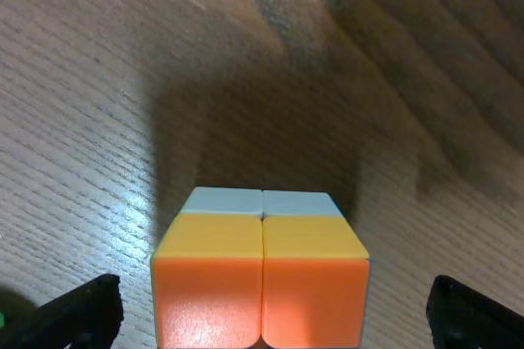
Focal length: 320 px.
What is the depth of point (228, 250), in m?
0.073
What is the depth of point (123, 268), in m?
0.124
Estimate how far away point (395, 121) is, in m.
0.115
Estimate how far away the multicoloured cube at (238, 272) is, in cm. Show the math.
Real size ~ 4.8 cm
Endpoints: (152, 272), (368, 272)
Size in the image = 368 - 152 = 216 px
Distance from the camera = focal length * real size / size in the image = 320 * 4.8 / 216 = 7.1 cm
